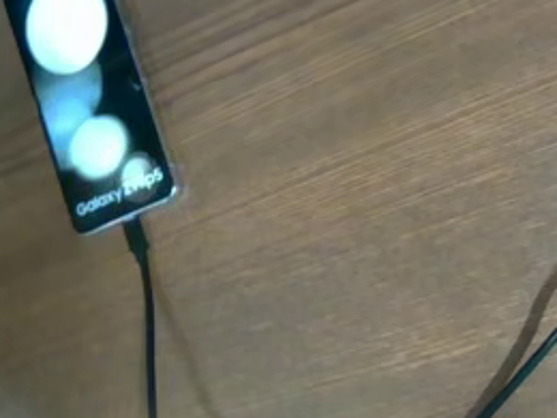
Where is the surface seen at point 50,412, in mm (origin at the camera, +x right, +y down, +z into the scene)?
(-137, 123, 416)

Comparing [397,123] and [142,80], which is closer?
[397,123]

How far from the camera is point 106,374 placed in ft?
1.32

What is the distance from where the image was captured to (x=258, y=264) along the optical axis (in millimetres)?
369

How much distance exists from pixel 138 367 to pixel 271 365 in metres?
0.08

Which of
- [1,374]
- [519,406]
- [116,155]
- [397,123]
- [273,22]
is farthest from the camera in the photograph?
[1,374]

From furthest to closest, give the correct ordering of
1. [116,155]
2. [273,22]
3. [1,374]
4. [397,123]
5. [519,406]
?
1. [1,374]
2. [116,155]
3. [273,22]
4. [397,123]
5. [519,406]

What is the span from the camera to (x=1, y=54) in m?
0.44

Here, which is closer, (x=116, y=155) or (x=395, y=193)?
(x=395, y=193)

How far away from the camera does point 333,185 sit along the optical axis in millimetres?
356

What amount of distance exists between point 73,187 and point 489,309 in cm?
24.2

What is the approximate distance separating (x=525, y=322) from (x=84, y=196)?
0.25 metres

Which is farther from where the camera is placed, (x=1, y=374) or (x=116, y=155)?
(x=1, y=374)

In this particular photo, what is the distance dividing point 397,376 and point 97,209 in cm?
19.3

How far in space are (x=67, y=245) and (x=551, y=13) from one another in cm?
28.9

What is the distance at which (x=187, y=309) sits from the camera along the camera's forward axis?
1.258 feet

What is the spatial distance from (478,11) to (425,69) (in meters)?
0.04

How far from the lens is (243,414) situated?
0.37 meters

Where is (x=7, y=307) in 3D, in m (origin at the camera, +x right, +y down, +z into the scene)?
(-0.166, 0.061, 0.430)

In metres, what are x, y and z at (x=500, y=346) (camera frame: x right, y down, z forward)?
(0.106, 0.065, 0.322)

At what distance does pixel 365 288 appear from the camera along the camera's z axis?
0.35 meters

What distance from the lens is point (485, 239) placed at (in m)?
0.33

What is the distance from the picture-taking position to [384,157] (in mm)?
346
